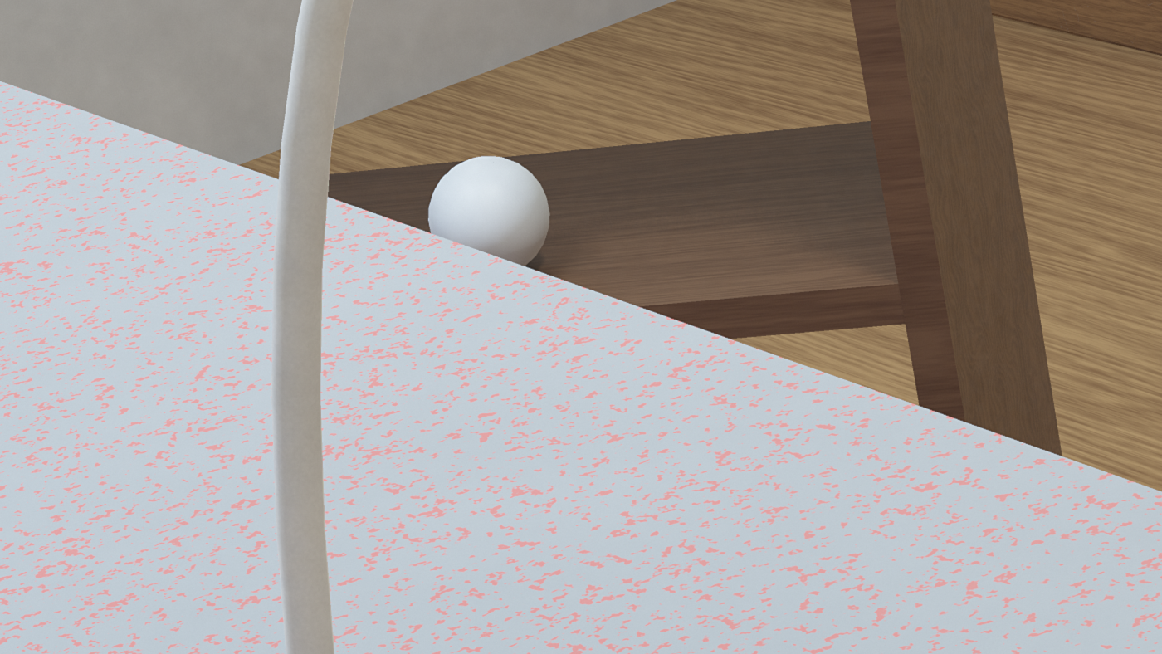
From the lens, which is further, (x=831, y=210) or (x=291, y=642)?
(x=831, y=210)

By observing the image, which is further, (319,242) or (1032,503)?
(1032,503)

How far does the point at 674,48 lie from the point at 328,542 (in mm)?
2884

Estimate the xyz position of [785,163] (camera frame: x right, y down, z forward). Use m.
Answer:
(0.086, -0.069, 1.956)

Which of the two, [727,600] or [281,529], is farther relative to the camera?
[727,600]

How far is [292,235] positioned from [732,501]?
367 millimetres

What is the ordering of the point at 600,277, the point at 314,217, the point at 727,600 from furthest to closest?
the point at 600,277 > the point at 727,600 > the point at 314,217

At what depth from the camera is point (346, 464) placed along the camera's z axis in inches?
46.10

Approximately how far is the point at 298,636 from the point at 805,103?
3.043 metres

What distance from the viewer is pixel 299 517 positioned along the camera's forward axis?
2.518 ft

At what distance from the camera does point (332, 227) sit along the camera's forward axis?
1336mm

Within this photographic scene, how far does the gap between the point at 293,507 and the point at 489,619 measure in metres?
0.306

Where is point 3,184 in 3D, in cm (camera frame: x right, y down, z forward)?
(-17.8, -4.4, 142.7)

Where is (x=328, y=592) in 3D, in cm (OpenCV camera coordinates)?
(-4.2, 4.4, 77.5)

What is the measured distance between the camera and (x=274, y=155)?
3925 mm

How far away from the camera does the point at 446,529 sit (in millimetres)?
1122

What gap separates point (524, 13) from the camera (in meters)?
4.037

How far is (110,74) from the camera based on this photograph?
383.6cm

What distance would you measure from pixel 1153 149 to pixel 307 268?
111.91 inches

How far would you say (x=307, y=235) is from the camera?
2.472 feet

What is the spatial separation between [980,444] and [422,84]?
2.907m

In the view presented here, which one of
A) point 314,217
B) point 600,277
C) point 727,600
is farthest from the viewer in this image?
point 600,277

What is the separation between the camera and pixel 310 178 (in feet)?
2.463
